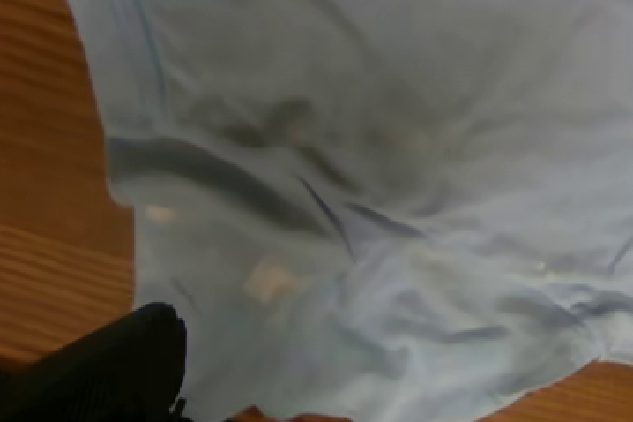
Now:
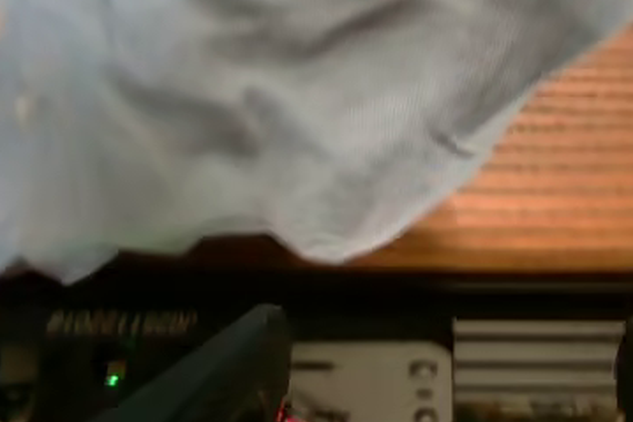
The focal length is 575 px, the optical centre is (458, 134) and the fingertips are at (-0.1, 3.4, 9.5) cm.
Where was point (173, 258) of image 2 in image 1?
[278, 421]
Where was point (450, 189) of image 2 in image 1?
[478, 418]
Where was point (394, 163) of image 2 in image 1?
[455, 398]
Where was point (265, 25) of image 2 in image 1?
[431, 322]
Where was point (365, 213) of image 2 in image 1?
[425, 421]
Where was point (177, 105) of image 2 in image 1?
[362, 343]
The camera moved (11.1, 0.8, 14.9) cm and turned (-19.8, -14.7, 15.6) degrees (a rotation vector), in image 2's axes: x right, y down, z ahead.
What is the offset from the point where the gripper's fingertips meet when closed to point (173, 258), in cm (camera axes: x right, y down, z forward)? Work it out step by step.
Same point in image 1: (278, 421)
Lens distortion: small
Corrected for the turn = (278, 421) rotated by (19.8, 14.7, -15.6) degrees = (488, 212)
Parallax in x = 488 - 173 = 315 px
Pixels from centre = 488 - 458 = 30 px
Depth = (focal length * move right - pixels from centre * move ahead) / parallax = (575 * 11.1 - 30 * 14.9) / 315 = (6382.5 - 447) / 315 = 5935.5 / 315 = 18.8 cm
Right of the camera = (x - centre x) * depth / focal length = (173 - 458) * 18.8 / 575 = -9.3 cm
Down from the camera = (y - centre y) * depth / focal length = (258 - 134) * 18.8 / 575 = 4.1 cm
Offset = (right, down, depth) - fingertips = (-9.3, 4.1, 18.8) - (-0.1, 3.4, 9.5) = (-9.2, 0.7, 9.3) cm
If I closed now, would that point be between the fingertips? no
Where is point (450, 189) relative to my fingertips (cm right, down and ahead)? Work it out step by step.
Same point in image 1: (478, 418)
Lens distortion: small
Corrected for the turn = (478, 418) rotated by (19.8, 14.7, -15.6) degrees = (668, 175)
Parallax in x = 668 - 450 = 218 px
Pixels from centre = 668 - 458 = 210 px
Depth = (focal length * move right - pixels from centre * move ahead) / parallax = (575 * 11.1 - 210 * 14.9) / 218 = (6382.5 - 3129) / 218 = 3253.5 / 218 = 14.9 cm
Right of the camera = (x - centre x) * depth / focal length = (450 - 458) * 14.9 / 575 = -0.2 cm
Down from the camera = (y - centre y) * depth / focal length = (189 - 134) * 14.9 / 575 = 1.4 cm
Offset = (right, down, depth) - fingertips = (-0.2, 1.4, 14.9) - (-0.1, 3.4, 9.5) = (-0.1, -2.0, 5.4) cm
If I closed now, would that point be between the fingertips? no
